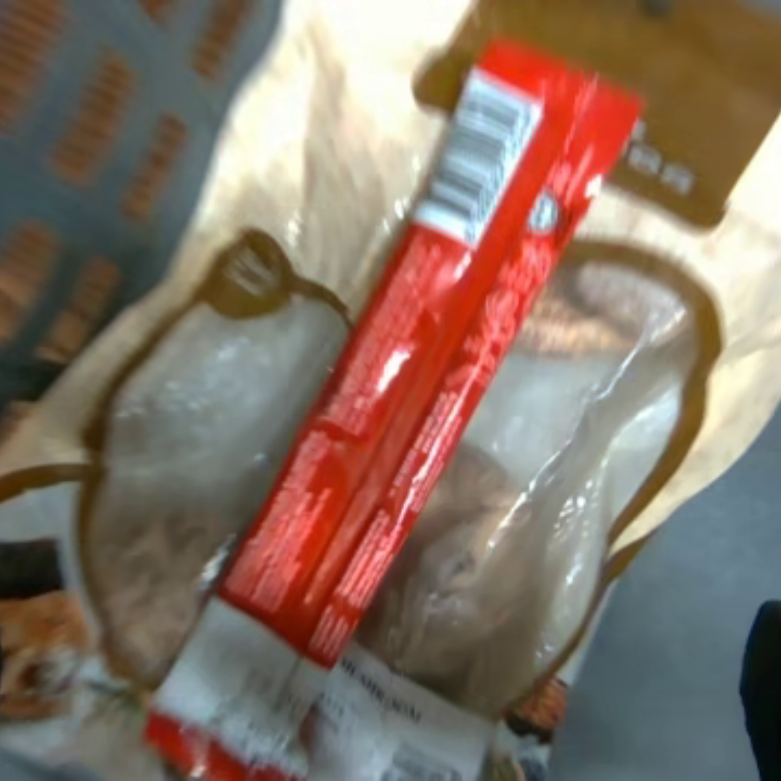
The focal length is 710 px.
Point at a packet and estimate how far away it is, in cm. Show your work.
Position in the image: (543, 122)
Endpoints: (323, 390), (447, 452)
Size in the image = √((447 - 323)² + (452 - 390)²) = 139 px
Real size ≈ 2.7 cm
Distance from the camera = focal length · real size / size in the image = 710 · 2.7 / 139 = 13.8 cm
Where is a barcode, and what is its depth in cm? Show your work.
Position in the image: (495, 120)
Endpoints: (441, 231), (509, 88)
Size in the image = √((509 - 441)² + (231 - 88)²) = 158 px
Real size ≈ 3.2 cm
Distance from the camera = focal length · real size / size in the image = 710 · 3.2 / 158 = 14.4 cm
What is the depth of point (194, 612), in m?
0.143
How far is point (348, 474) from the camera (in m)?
0.135
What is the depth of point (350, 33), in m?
0.167
